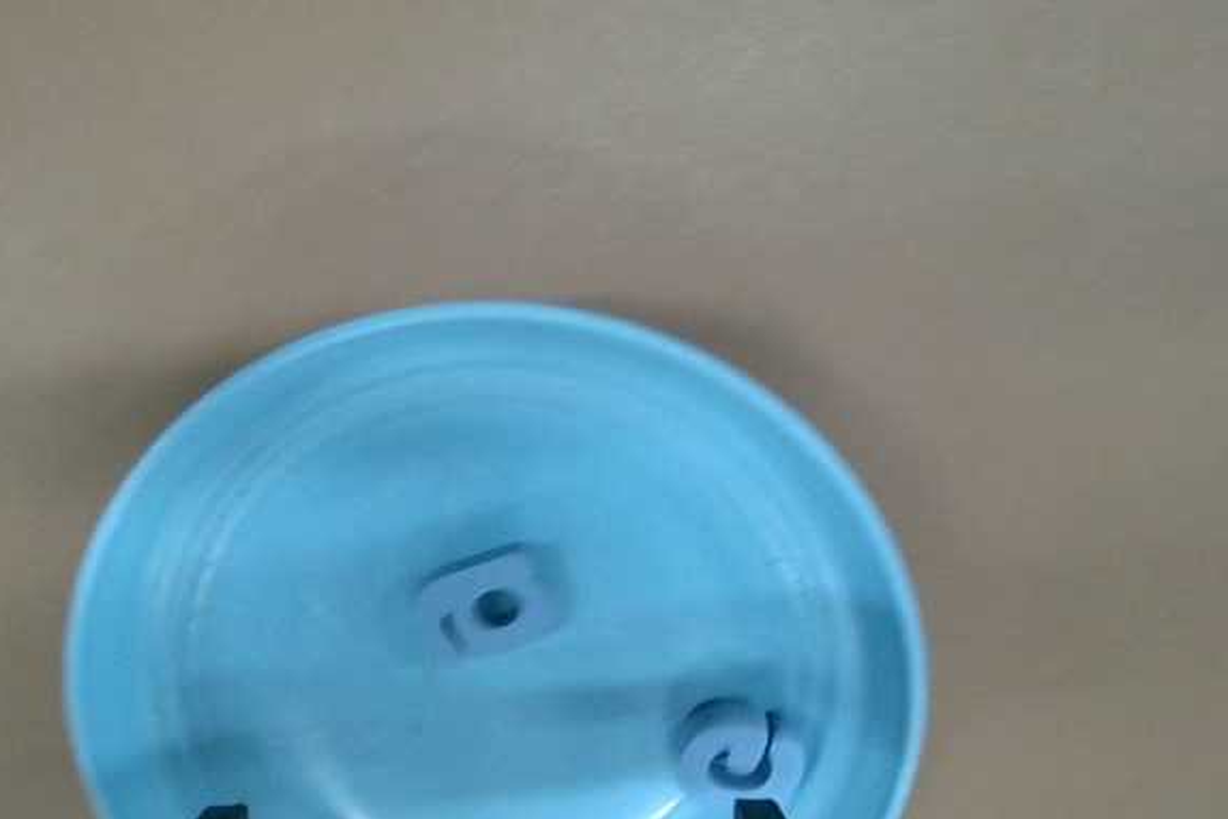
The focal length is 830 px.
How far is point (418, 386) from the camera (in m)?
0.18
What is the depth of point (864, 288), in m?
0.18
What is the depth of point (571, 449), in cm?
19.2
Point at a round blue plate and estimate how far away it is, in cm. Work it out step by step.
Pixel: (288, 494)
Opposite edges: (65, 666), (924, 666)
Size in the image = 924 - 65 = 859 px
Physical size: about 19.5 cm
Depth = focal length * physical size / size in the image = 830 * 19.5 / 859 = 18.8 cm
